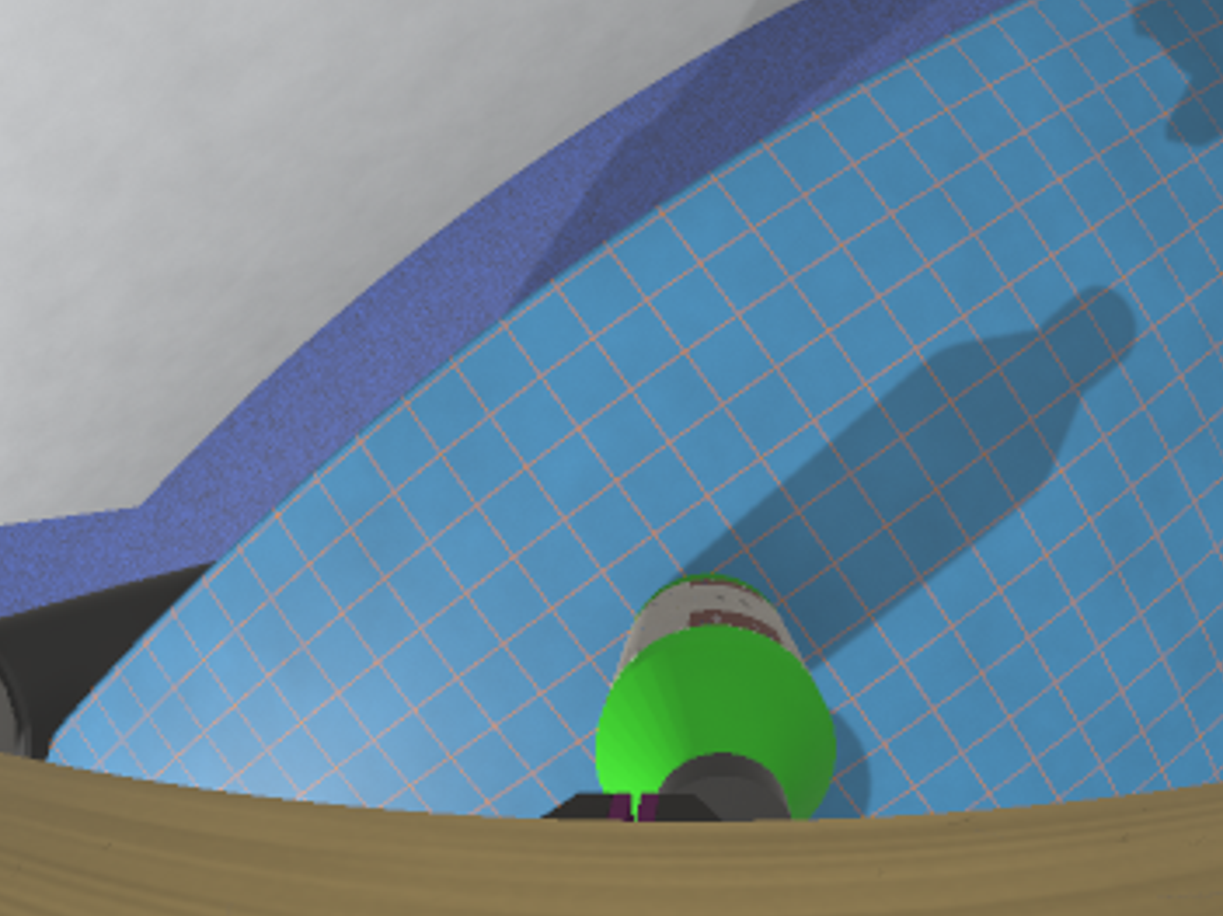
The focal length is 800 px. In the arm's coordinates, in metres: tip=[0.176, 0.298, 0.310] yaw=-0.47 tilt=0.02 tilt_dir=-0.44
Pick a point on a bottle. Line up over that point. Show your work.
Bottle: pixel (716, 708)
Where the gripper would land: (673, 573)
Offset right in the picture ≈ 0.012 m
Offset up in the picture ≈ -0.012 m
Picture right, in the arm's axes = (cos(yaw), sin(yaw)) = (cos(-0.47), sin(-0.47)) = (0.892, -0.453)
Picture up, in the arm's axes = (-sin(yaw), cos(yaw)) = (0.453, 0.892)
Move = offset right × picture right + offset up × picture up = 0.012 × (0.892, -0.453) + (-0.012) × (0.453, 0.892) = (0.005, -0.016) m
New position = tip + move = (0.176, 0.298) + (0.005, -0.016) = (0.181, 0.282) m
Distance to move = √(0.005² + (-0.016)²) = 0.017 m
Lined up to begin with (within 0.02 m)? 0.017 < 0.02, so yes
